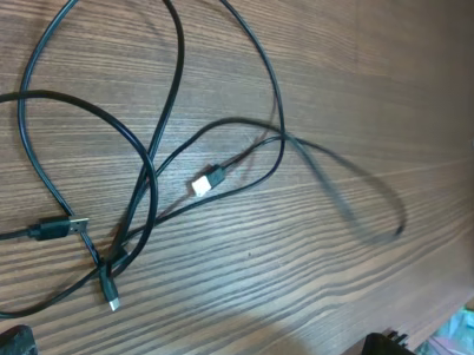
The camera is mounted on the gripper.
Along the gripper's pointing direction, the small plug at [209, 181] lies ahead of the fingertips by 0.208 meters.
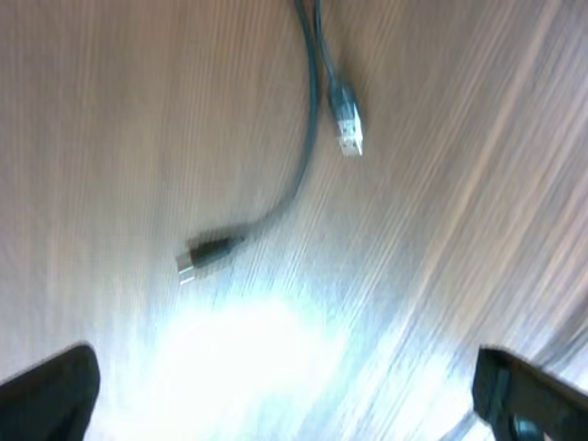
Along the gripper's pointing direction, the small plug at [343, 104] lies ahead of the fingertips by 0.140 meters.
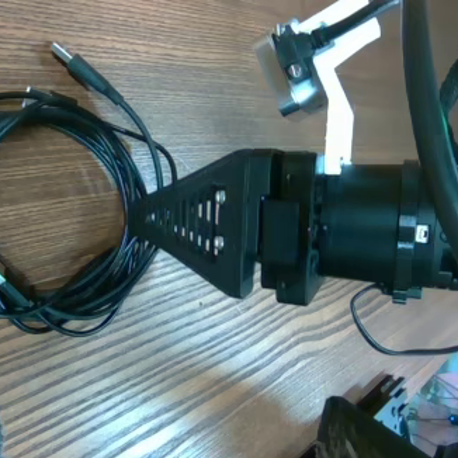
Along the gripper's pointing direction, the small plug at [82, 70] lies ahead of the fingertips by 0.213 meters.
